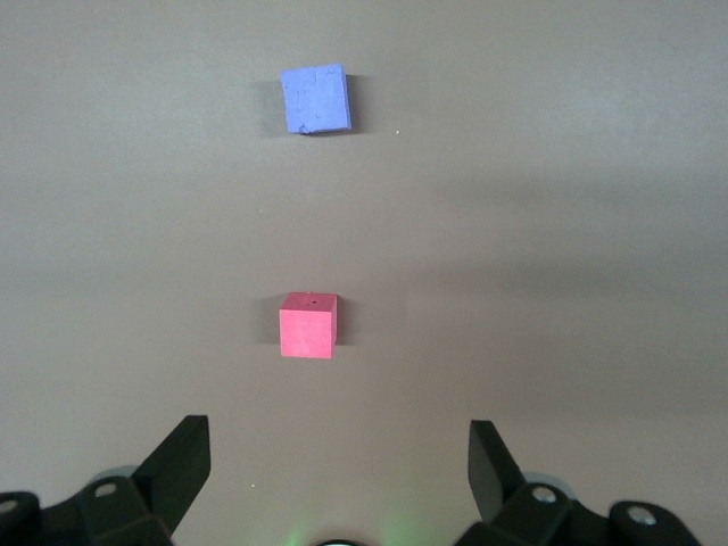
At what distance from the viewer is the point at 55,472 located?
0.646 metres

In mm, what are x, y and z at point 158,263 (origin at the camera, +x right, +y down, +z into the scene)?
(-260, -18, 547)

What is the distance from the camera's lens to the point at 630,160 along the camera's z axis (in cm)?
49.6

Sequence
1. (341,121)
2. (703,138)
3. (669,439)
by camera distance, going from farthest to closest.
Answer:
(669,439) → (703,138) → (341,121)

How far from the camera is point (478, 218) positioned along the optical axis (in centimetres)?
52.0

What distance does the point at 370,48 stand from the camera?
470 millimetres

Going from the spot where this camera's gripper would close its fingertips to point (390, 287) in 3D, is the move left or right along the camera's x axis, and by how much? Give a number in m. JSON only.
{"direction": "right", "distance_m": 0.039}

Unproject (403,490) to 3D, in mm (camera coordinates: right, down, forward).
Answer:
(52, 310, 638)

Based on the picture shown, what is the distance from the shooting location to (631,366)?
1.870ft

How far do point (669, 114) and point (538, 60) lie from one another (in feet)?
0.519

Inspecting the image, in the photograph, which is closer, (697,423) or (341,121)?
(341,121)

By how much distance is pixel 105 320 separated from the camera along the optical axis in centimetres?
57.2

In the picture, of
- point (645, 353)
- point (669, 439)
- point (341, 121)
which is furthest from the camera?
point (669, 439)

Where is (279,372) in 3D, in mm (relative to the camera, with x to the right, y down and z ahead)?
(-118, 126, 587)

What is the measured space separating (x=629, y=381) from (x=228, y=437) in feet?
1.810

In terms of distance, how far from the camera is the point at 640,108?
1.573ft

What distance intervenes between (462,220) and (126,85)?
0.409 meters

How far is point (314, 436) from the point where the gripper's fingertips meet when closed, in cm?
48.3

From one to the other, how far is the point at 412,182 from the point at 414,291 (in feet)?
0.438

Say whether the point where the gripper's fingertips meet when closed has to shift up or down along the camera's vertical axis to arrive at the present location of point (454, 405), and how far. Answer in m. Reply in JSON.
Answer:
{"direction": "down", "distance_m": 0.110}

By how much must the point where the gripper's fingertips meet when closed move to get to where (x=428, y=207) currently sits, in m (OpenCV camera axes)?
(0.081, -0.145, 0.353)

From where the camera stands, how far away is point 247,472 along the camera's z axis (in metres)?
0.638

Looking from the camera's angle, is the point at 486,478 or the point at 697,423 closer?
the point at 486,478

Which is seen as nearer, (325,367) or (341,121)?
(341,121)

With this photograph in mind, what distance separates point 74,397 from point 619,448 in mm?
761

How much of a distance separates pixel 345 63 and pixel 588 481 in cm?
64.2

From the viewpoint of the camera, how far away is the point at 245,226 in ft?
1.742
